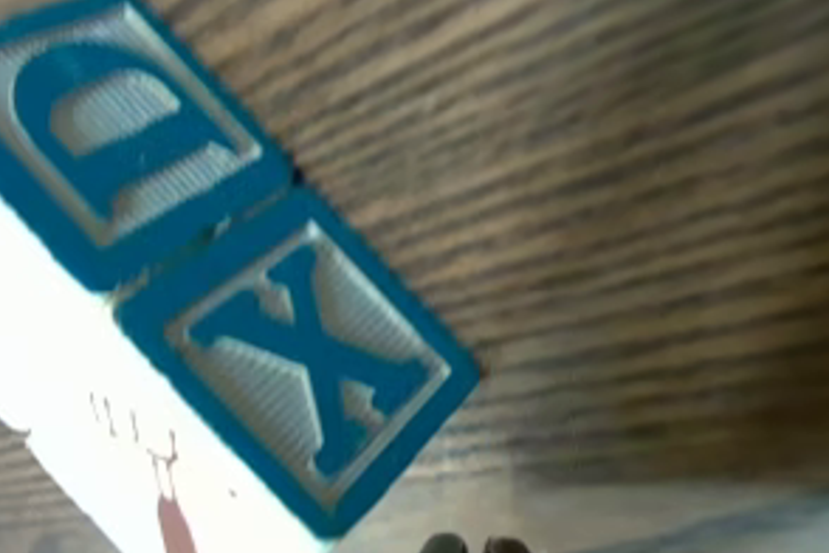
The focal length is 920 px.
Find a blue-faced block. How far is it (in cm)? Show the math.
Position in the image: (305, 356)
Edge pixels: (206, 252), (408, 461)
Span in pixels = sqrt((408 - 206)^2 + (461 - 252)^2) = 291 px
Actual span ≈ 2.9 cm
Depth = focal length * actual span / span in pixels = 920 * 2.9 / 291 = 9.2 cm
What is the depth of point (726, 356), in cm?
8.7
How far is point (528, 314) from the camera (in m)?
0.096
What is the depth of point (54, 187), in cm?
8.3
